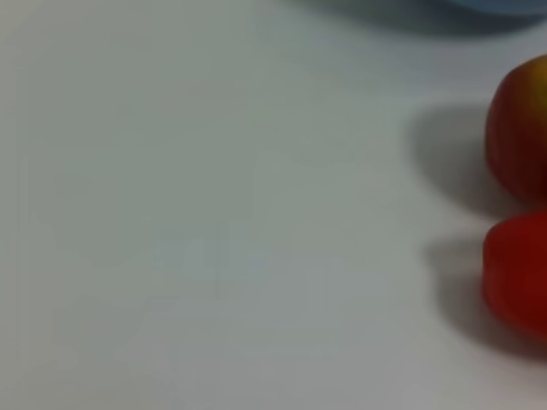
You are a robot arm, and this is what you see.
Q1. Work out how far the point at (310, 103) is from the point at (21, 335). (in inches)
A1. 7.6

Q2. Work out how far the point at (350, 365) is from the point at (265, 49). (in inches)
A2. 7.7

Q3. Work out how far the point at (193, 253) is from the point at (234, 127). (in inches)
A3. 3.2

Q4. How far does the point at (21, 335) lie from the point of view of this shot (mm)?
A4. 382

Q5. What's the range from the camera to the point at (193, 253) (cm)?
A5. 41.4

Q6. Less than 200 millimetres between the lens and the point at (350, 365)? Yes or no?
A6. No.

